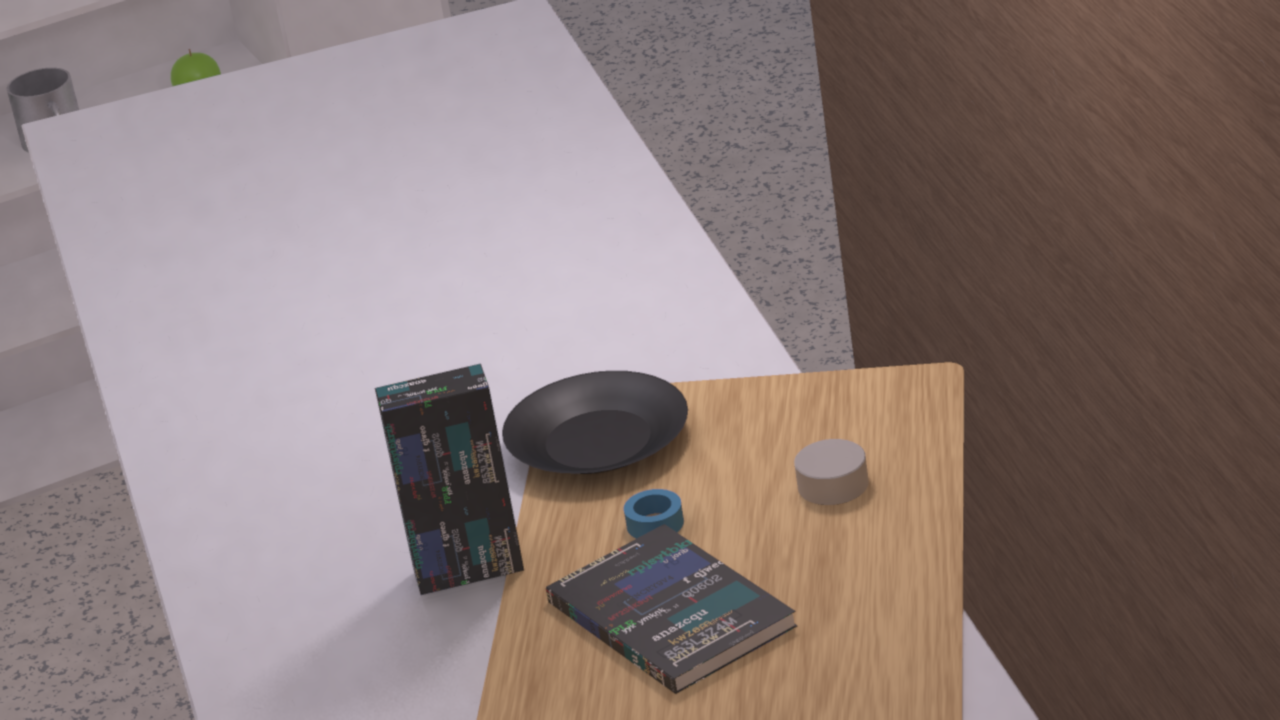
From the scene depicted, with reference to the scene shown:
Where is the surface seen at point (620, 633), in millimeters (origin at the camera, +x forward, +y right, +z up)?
(2540, -15, -213)

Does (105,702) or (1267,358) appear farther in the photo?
(105,702)

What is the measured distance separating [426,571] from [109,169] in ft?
3.04

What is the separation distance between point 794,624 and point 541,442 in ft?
1.20

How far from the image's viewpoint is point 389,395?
8.455 ft

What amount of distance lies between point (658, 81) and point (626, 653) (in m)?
2.83

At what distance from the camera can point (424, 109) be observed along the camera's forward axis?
3416 millimetres

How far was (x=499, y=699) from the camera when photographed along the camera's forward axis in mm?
2514

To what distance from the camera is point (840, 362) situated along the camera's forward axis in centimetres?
446.6

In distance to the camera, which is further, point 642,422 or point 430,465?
point 642,422

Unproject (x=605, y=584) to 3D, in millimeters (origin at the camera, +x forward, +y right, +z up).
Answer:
(2600, -28, -179)

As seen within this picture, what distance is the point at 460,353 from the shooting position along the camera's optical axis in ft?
9.77

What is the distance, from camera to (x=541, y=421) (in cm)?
283.3

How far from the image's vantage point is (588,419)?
2.84 meters

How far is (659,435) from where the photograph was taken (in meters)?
2.79

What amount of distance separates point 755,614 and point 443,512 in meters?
0.27

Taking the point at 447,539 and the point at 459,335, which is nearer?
the point at 447,539
